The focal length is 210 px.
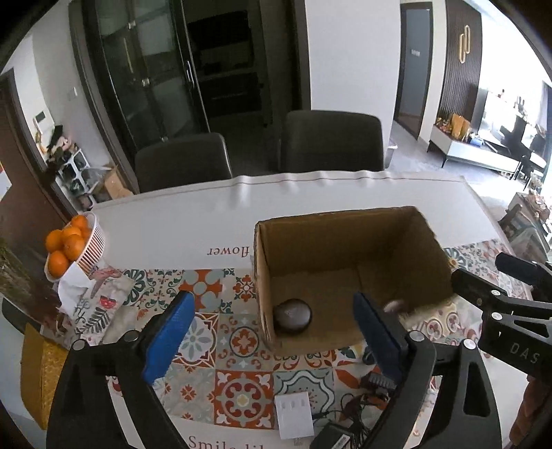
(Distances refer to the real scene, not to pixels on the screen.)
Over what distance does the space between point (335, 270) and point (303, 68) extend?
3.879ft

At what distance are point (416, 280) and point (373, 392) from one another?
18.3cm

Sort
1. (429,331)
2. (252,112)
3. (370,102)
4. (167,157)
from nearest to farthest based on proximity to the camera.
(429,331) → (167,157) → (370,102) → (252,112)

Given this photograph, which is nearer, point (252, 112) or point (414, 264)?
point (414, 264)

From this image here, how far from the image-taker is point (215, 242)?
0.454 m

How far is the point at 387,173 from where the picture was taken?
1.843ft

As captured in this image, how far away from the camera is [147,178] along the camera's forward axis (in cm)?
64.8

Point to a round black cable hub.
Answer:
[292, 316]

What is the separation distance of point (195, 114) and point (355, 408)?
1.661 meters

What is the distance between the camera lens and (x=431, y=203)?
18.67 inches

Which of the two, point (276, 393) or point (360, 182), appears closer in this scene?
point (276, 393)

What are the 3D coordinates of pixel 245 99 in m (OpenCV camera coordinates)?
(-0.419, -2.025, 2.712)

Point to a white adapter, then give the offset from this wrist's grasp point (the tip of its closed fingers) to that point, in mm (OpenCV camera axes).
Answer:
[293,414], offset (29, 221, 89)

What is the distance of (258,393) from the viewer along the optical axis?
25.8 centimetres

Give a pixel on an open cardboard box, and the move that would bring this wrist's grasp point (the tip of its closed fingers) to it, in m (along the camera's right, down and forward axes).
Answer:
[345,231], offset (0.102, -0.039, 0.159)

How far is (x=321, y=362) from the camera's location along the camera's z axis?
0.282 meters

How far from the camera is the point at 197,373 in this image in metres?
0.281

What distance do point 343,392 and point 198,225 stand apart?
0.463 m

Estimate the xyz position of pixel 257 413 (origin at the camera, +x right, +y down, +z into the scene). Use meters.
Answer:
(-0.025, 0.269, 0.236)

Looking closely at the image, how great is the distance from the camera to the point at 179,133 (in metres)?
1.381
